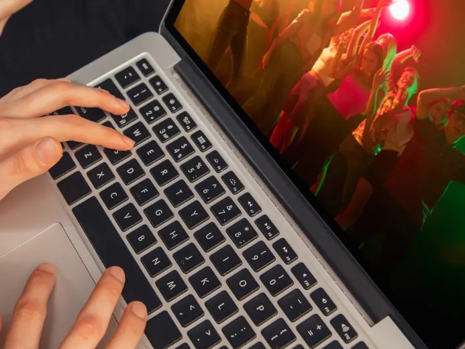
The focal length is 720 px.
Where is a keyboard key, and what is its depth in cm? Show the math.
Position in the image: (115, 252)
Endpoints: (82, 178), (154, 309)
Size in pixels = √((154 − 82)² + (309 − 178)²) = 149 px
True size ≈ 8.8 cm
Distance from the camera = focal length × true size / size in pixels = 720 × 8.8 / 149 = 42.5 cm
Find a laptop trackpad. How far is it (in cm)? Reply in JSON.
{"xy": [60, 304], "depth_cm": 40.7}
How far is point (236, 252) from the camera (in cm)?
40.9
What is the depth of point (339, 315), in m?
0.39
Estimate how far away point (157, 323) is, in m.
0.39
